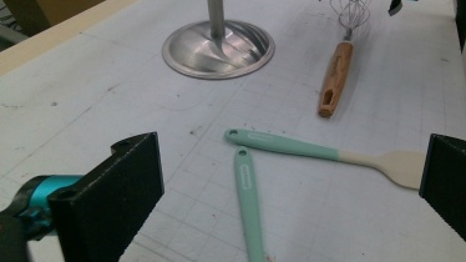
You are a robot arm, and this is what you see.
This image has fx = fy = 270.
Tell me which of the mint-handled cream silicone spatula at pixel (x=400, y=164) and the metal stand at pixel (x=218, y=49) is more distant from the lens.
The metal stand
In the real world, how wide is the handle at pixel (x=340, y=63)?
2.2 cm
